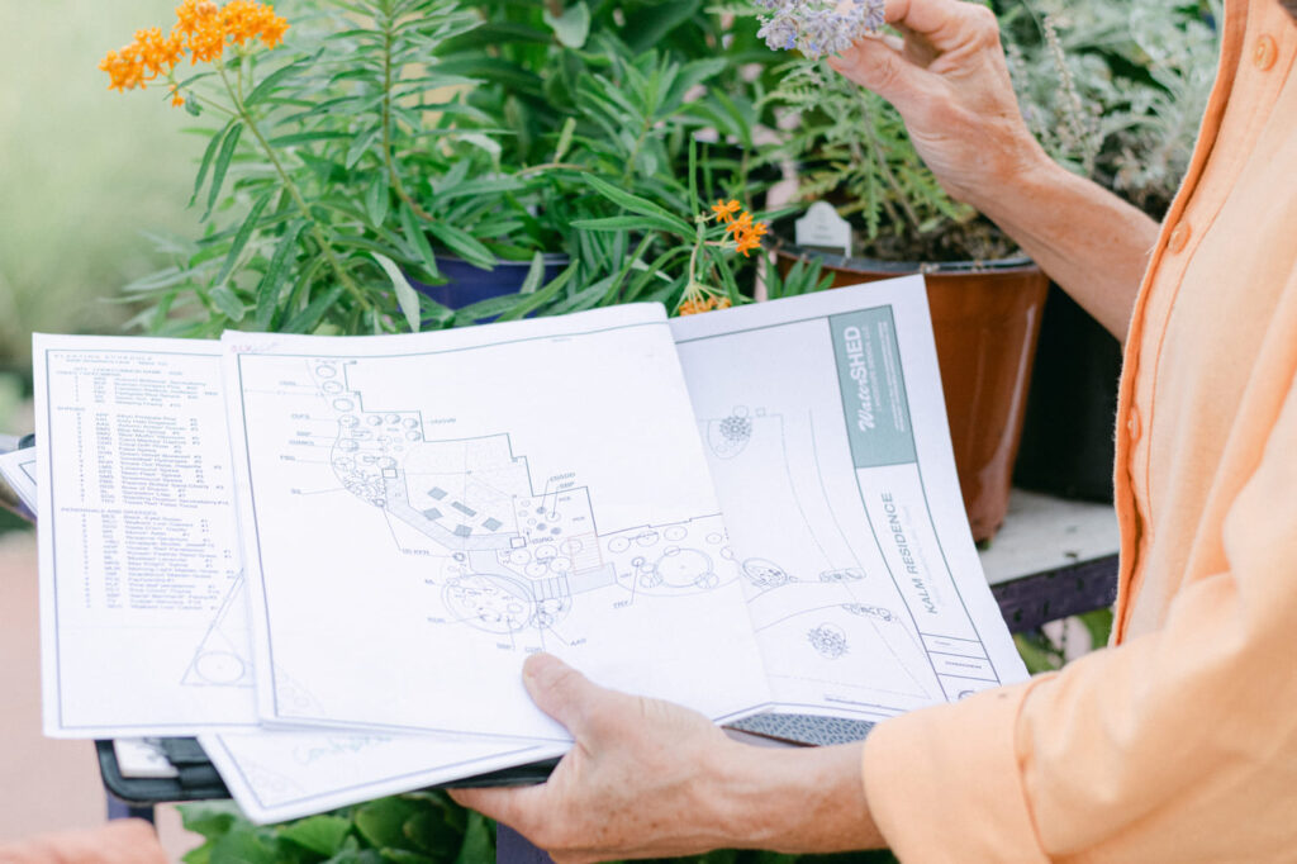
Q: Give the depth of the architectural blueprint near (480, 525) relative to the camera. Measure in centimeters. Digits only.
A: 84.2
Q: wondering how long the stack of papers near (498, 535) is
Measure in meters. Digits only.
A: 0.495
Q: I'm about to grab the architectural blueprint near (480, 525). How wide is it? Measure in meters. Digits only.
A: 0.269
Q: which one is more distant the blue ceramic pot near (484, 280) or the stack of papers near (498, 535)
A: blue ceramic pot
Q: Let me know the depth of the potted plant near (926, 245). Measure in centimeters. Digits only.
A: 114.1
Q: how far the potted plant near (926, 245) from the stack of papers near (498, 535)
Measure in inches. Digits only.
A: 18.0
